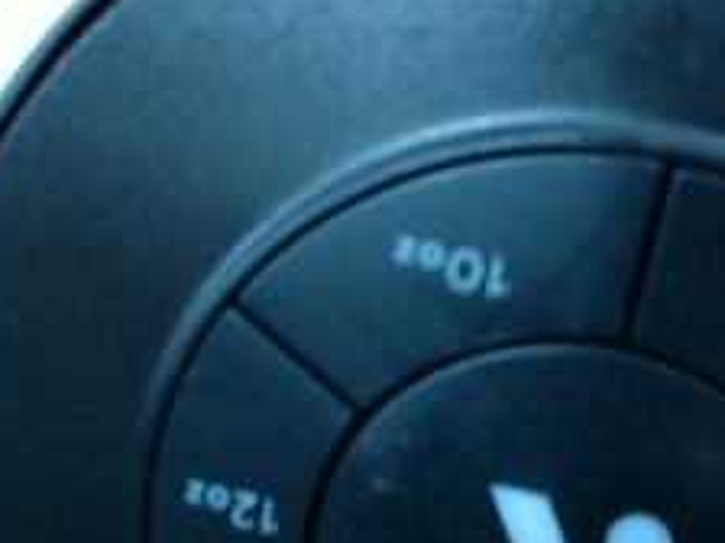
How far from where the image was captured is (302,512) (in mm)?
77

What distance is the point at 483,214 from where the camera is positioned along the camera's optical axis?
6.9 cm

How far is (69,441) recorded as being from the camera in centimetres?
8.1

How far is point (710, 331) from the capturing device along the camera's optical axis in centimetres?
6.7

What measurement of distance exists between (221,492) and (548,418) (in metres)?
0.03

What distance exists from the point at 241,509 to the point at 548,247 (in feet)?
0.10

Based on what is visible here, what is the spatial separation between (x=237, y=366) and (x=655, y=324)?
0.03 metres

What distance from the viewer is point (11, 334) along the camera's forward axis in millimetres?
80

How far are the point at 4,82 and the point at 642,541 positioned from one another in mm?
58

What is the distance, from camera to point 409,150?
0.226 ft

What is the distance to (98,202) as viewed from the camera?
75 millimetres

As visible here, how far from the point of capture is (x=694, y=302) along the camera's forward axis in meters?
0.07

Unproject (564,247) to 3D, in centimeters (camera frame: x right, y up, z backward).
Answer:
(1.4, 0.2, -6.8)

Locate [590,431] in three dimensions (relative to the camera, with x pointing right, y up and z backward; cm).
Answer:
(1.6, -1.2, -7.1)

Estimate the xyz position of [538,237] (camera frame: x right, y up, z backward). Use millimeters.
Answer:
(12, 2, -68)

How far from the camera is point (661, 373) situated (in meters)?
0.07
